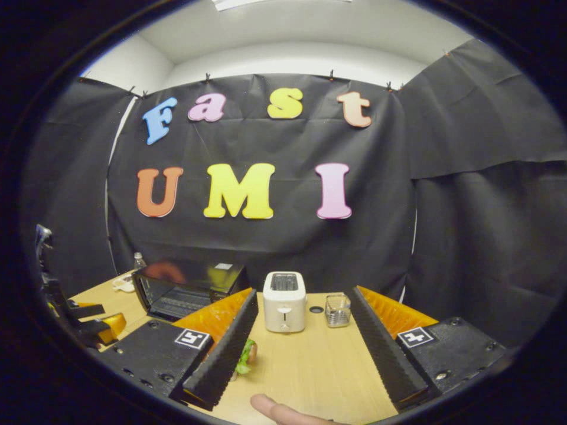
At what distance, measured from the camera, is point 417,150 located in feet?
2.565

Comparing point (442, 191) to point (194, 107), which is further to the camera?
point (194, 107)

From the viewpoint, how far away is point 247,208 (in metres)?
0.907

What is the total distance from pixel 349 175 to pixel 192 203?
806 millimetres

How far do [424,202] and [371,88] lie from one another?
0.881 meters

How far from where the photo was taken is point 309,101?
2.952 ft

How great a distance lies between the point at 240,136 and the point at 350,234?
807 mm

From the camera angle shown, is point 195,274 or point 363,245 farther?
point 363,245

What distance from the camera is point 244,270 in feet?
2.264

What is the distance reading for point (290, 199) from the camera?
90.5 cm

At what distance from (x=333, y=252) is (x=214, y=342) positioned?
0.885 meters

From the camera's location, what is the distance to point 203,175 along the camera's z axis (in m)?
0.895

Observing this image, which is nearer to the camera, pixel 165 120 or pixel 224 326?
pixel 224 326

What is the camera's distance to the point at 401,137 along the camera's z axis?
2.854 feet

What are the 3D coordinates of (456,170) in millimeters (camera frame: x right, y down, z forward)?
(715, -207, 527)

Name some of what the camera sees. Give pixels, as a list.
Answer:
- white ceiling (271, 30)

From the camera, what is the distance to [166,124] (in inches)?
33.61

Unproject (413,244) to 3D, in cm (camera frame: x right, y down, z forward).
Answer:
(70.6, 19.8, 85.2)
